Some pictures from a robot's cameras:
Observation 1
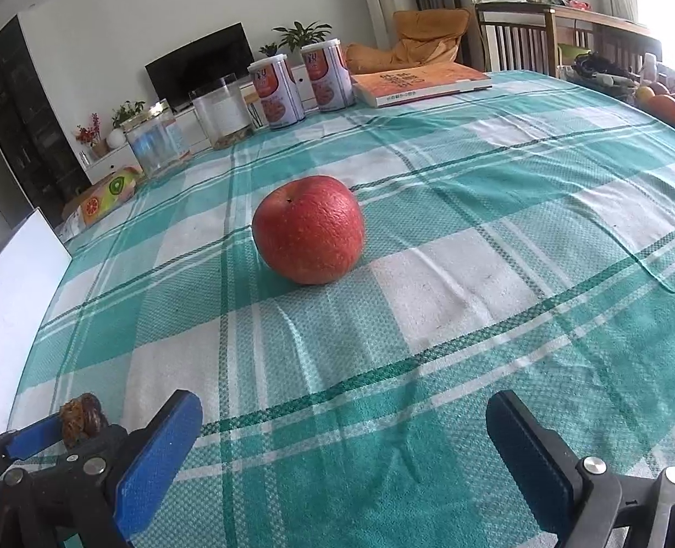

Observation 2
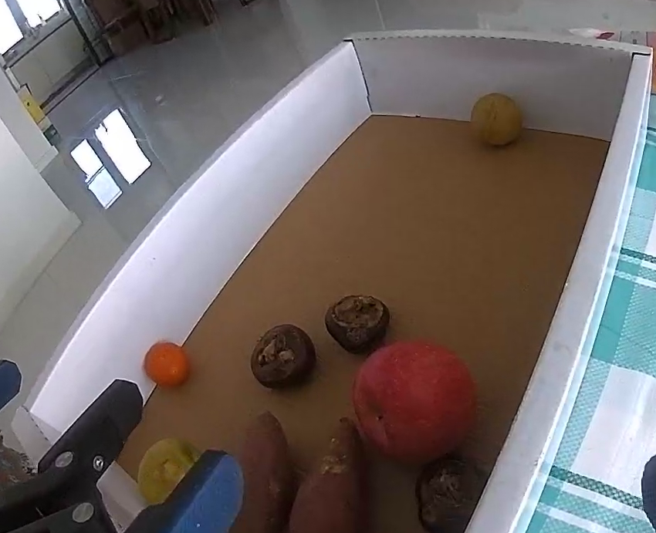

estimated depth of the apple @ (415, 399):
0.220m
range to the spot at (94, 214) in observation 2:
1.982m
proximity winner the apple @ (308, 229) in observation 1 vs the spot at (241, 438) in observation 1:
The spot at (241, 438) in observation 1
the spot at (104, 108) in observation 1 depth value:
2.172m
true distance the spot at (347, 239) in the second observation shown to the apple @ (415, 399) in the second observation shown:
0.201m
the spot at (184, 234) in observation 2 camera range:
0.357m
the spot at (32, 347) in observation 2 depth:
1.558m
